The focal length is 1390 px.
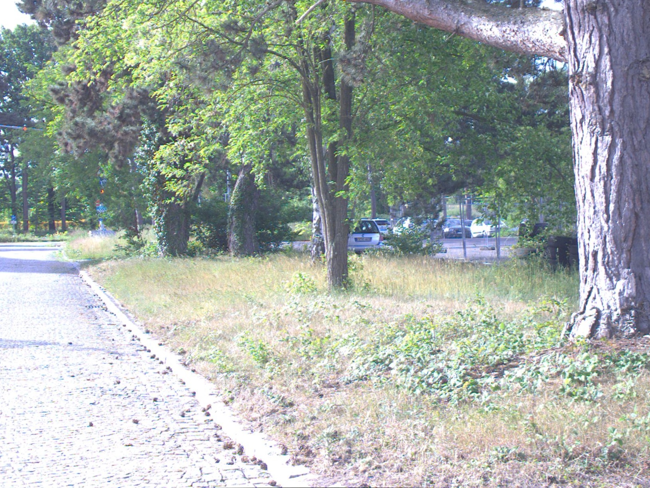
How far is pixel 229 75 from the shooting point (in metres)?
19.0

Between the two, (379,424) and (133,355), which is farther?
(133,355)

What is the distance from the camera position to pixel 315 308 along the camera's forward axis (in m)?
18.0

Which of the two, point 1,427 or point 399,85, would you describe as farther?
point 399,85

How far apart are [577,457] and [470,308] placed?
10435 mm

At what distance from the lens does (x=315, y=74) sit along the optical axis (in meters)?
21.7

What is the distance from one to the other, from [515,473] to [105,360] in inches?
370

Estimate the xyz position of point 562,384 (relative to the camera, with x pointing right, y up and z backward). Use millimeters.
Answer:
(1581, -928, -9293)

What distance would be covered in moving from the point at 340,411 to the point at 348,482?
1865 millimetres

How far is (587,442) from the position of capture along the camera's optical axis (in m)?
7.42

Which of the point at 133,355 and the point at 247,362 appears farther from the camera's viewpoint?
the point at 133,355

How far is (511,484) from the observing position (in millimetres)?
6933

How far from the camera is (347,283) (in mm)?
21826

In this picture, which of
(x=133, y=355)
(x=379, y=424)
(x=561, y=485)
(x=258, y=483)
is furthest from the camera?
(x=133, y=355)

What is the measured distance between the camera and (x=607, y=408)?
8.35 m

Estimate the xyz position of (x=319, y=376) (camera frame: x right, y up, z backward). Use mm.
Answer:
(-43, -1073, -11335)

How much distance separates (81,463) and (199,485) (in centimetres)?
123

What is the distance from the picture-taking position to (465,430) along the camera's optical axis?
25.3ft

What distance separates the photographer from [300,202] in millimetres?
48781

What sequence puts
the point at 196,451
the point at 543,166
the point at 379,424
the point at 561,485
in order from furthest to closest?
1. the point at 543,166
2. the point at 196,451
3. the point at 379,424
4. the point at 561,485

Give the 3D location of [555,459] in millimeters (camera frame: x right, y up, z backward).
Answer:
(1209, -1123, -7303)

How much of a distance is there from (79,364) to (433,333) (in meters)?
4.19

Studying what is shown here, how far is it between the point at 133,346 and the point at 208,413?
658 cm
